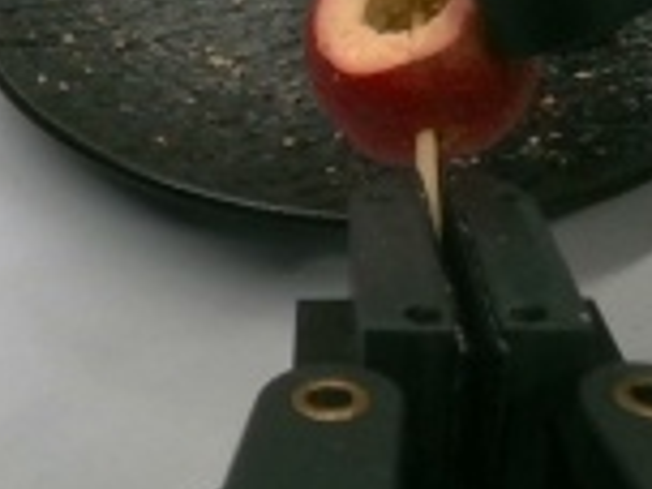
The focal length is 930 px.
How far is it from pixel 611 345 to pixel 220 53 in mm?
174

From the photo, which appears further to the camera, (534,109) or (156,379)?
(534,109)

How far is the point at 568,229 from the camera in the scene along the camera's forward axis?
0.702 feet

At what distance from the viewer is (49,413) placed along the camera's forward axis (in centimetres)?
17.4

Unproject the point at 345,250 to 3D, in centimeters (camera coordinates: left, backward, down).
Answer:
(-0.4, -20.6, 0.1)

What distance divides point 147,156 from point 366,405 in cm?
13.1

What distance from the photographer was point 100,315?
19.1 cm

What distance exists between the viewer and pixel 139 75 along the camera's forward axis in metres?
0.225

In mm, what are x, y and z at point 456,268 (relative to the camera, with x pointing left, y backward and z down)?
(-13, -94, 2)

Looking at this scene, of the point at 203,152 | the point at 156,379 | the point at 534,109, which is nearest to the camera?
the point at 156,379

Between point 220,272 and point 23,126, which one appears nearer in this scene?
point 220,272

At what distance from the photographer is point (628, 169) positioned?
19.6 cm

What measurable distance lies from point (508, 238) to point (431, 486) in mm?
26

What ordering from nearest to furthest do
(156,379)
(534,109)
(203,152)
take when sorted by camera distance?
(156,379), (203,152), (534,109)

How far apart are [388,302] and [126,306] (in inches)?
4.71

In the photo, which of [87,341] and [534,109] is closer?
[87,341]

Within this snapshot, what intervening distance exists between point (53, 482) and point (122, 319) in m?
0.037

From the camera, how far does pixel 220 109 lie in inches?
8.64

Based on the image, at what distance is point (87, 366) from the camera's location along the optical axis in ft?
0.595

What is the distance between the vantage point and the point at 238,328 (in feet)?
0.622

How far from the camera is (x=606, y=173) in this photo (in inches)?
7.72

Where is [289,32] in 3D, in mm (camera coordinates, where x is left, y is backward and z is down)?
(10, -248, -57)

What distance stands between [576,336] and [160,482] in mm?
106
